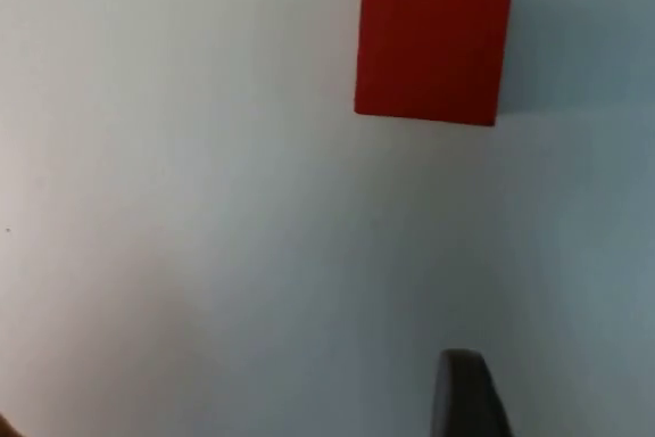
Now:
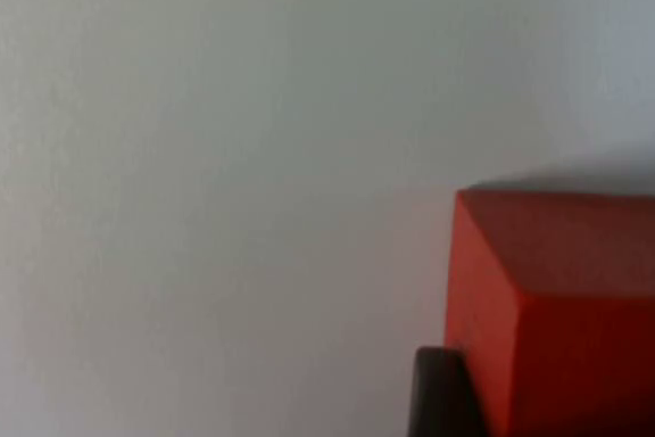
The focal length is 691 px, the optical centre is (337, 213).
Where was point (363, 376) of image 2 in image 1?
[367, 119]
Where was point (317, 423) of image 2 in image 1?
[347, 147]
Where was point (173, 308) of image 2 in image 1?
[278, 90]
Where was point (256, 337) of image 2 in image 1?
[316, 102]
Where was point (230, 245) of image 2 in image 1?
[303, 55]
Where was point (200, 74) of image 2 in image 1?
out of view
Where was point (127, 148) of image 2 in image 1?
[258, 11]
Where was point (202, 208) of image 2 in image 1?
[291, 38]
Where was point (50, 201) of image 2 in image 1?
[225, 40]
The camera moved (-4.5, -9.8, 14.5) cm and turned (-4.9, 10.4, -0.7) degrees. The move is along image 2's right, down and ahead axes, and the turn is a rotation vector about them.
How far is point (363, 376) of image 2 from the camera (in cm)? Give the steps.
In image 1: (367, 119)
Lens distortion: small
Without the rotation = (367, 119) rotated by (4.9, -10.4, 0.7) degrees = (242, 56)
Shift in y = 56 - 376 = -320 px
Pixels from centre = 56 - 213 = -157 px
Depth = (focal length · move down - pixels from centre · move ahead) / shift = (691 · (-9.8) - (-157) · 14.5) / (-320) = (-6771.8 - (-2276.5)) / (-320) = -4495.3 / (-320) = 14.0 cm
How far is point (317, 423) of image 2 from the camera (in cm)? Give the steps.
In image 1: (347, 147)
Lens distortion: small
Without the rotation = (347, 147) rotated by (4.9, -10.4, 0.7) degrees = (221, 85)
Shift in y = 85 - 423 = -338 px
Pixels from centre = 85 - 213 = -128 px
Depth = (focal length · move down - pixels from centre · move ahead) / shift = (691 · (-9.8) - (-128) · 14.5) / (-338) = (-6771.8 - (-1856)) / (-338) = -4915.8 / (-338) = 14.5 cm
